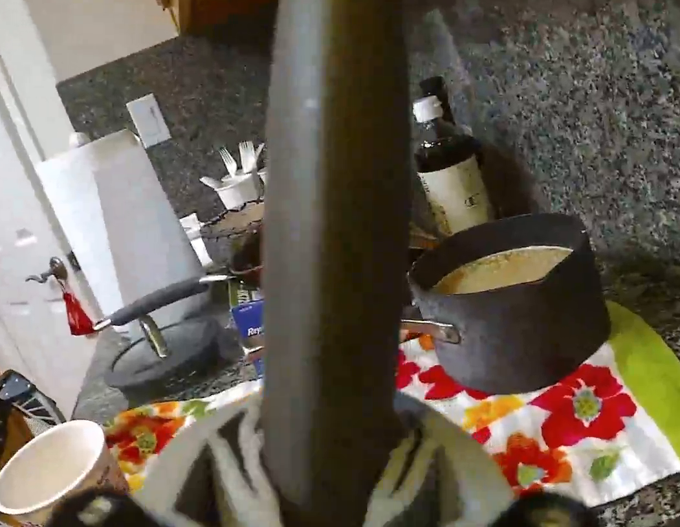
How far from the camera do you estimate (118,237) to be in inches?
33.03

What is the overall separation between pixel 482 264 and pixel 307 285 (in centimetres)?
53.4

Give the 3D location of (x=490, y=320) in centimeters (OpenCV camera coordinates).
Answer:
(11.0, 4.2, 46.3)

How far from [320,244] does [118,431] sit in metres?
0.634

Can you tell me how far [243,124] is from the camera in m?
1.498

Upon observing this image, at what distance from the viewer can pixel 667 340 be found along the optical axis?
1.597 feet

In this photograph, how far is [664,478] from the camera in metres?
0.363

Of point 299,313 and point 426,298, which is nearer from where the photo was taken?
point 299,313

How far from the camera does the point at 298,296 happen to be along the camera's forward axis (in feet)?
0.231

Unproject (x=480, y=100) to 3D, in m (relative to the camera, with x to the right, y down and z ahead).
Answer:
(0.176, -0.201, 0.770)

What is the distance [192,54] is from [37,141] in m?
0.466

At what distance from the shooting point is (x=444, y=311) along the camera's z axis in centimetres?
48.4

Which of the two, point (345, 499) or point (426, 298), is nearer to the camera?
point (345, 499)

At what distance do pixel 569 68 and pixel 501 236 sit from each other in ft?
0.552

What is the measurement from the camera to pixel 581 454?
1.315 ft

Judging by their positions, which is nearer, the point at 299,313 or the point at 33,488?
the point at 299,313

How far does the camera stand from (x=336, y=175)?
0.069 m

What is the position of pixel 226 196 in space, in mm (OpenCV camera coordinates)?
(-241, -139, 1320)

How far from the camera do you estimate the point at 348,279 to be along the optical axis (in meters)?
0.070

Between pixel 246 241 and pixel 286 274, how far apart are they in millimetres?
736

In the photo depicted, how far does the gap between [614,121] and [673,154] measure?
69mm
